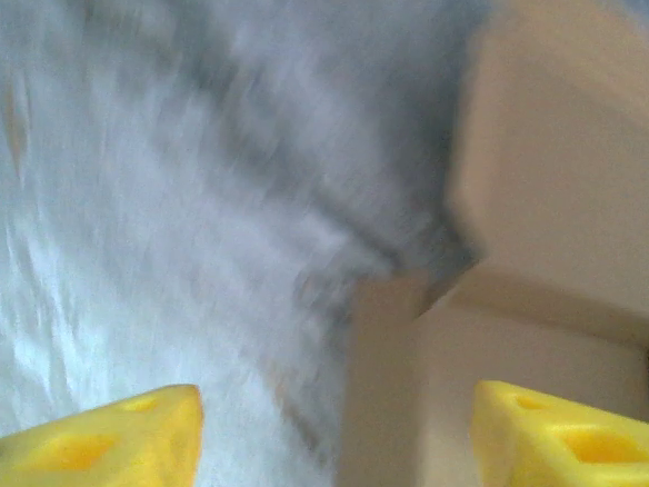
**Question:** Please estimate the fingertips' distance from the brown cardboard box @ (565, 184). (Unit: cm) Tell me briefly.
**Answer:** It measures 24.6cm.

